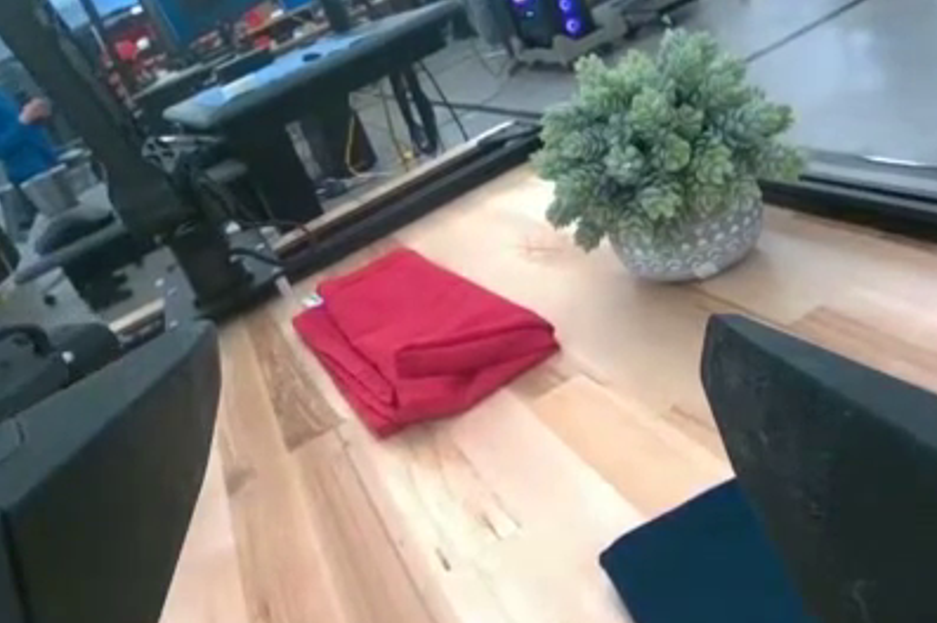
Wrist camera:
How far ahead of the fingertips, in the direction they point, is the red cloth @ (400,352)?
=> 0.311 metres
